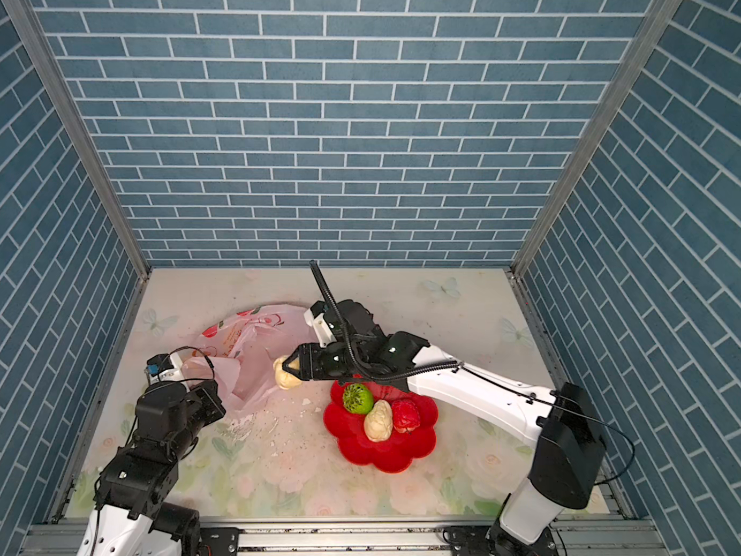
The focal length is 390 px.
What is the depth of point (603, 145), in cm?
92.0
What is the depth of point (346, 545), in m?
0.770
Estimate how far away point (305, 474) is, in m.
0.849
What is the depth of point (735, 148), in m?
0.623
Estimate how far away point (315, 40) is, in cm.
78.5
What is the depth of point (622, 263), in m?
0.855
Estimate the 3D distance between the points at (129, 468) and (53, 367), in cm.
45.6
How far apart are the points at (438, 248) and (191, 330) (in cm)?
77.3
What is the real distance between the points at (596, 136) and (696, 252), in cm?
38.4
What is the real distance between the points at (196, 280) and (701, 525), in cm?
125.8
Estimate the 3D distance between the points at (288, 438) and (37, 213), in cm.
71.1
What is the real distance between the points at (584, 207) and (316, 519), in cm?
96.7
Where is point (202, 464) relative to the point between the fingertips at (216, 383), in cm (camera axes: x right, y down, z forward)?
-5.4, 19.5, 9.2
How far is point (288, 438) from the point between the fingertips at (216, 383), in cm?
23.6
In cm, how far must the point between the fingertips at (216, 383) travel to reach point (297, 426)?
24.9
